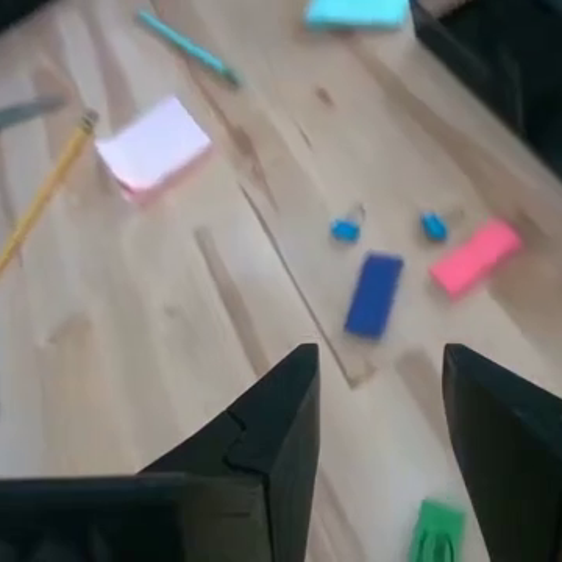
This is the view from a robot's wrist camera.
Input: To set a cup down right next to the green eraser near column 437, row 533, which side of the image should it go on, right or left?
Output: right
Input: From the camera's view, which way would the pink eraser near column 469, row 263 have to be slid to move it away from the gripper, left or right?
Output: right
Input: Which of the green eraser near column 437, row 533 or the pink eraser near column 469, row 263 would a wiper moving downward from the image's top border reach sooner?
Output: the pink eraser
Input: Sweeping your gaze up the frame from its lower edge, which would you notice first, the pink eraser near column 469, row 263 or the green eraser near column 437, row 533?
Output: the green eraser
